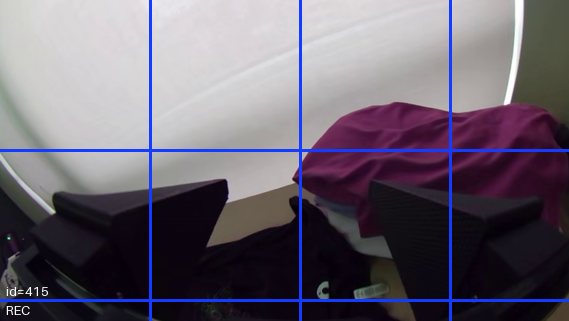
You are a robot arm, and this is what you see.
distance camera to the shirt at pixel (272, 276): 34.3 cm.
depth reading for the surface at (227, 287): 35.6 cm.
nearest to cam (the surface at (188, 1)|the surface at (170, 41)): The surface at (188, 1).
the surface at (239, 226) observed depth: 45.3 cm.
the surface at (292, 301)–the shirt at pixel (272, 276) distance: 5.5 cm.
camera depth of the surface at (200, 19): 28.9 cm.
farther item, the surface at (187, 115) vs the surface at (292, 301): The surface at (187, 115).
